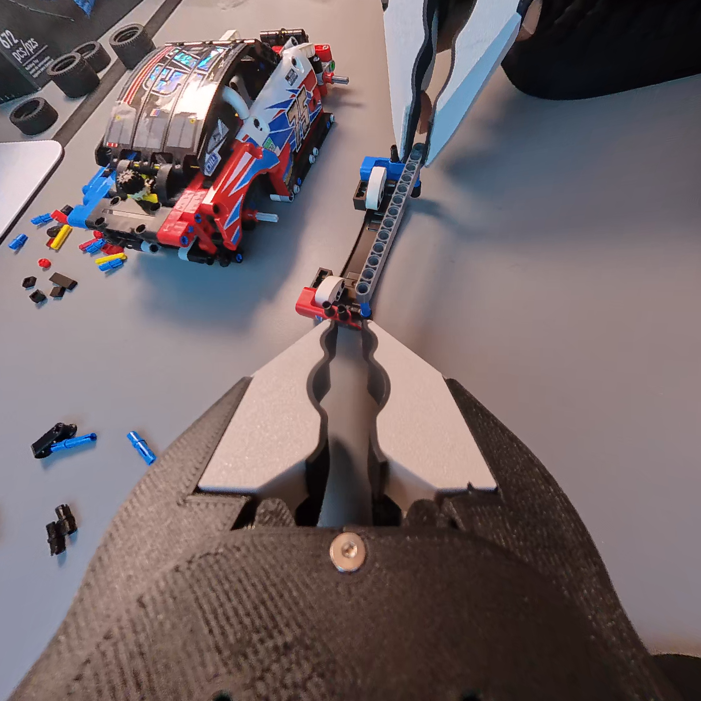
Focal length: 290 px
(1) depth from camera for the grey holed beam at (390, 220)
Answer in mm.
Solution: approx. 158 mm
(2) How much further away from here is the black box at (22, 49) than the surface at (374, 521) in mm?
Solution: approx. 205 mm
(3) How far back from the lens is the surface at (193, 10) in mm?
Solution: approx. 377 mm
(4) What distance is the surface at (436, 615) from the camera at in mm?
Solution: approx. 43 mm
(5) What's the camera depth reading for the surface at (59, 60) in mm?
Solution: approx. 335 mm
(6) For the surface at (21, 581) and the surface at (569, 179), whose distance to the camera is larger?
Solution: the surface at (569, 179)
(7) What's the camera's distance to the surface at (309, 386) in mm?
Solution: approx. 92 mm
